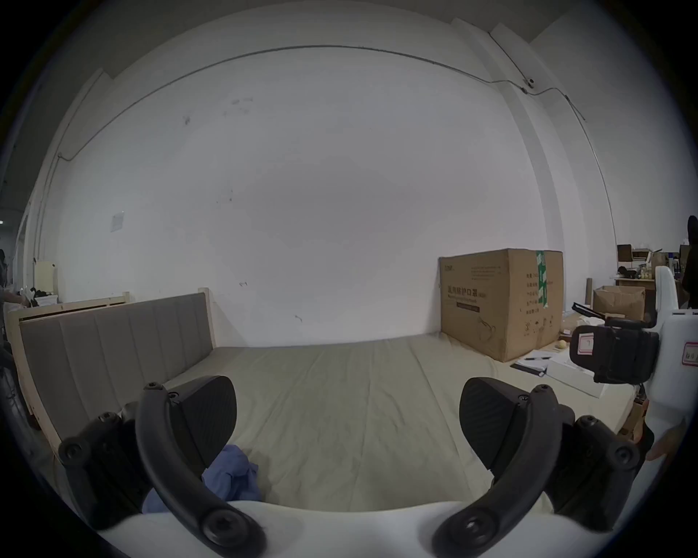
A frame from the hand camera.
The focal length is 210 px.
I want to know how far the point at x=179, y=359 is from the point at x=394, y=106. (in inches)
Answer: ~85.4 inches
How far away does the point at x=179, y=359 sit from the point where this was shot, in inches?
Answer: ~28.1 inches
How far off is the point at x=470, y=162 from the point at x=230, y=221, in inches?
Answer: ~71.6 inches
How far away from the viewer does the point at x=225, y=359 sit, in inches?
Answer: ~36.0 inches
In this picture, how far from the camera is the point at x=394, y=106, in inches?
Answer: ~48.6 inches
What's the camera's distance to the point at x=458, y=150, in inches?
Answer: ~50.8 inches
